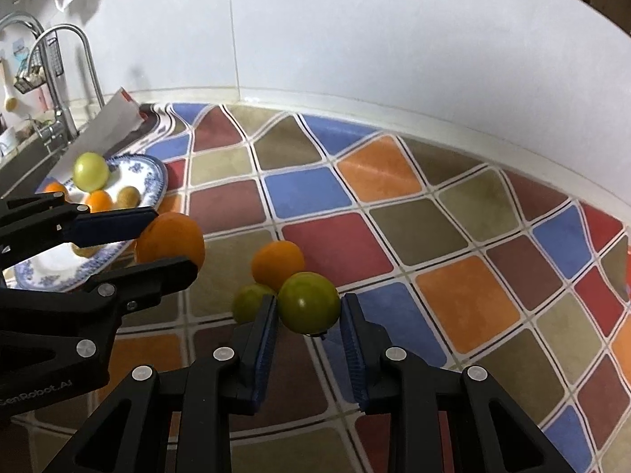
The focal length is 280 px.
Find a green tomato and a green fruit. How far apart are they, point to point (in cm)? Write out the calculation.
Green tomato: pixel (248, 300), depth: about 14.8 cm
Green fruit: pixel (308, 302), depth: about 10.9 cm
Gap across the image: about 3.5 cm
Depth gap = 14.8 - 10.9 = 3.9 cm
Straight-line distance = sqrt(gap across the image^2 + depth gap^2) = sqrt(3.5^2 + 3.9^2) = 5.2 cm
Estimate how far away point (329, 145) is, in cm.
28.5
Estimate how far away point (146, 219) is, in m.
0.137
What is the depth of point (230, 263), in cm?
19.8
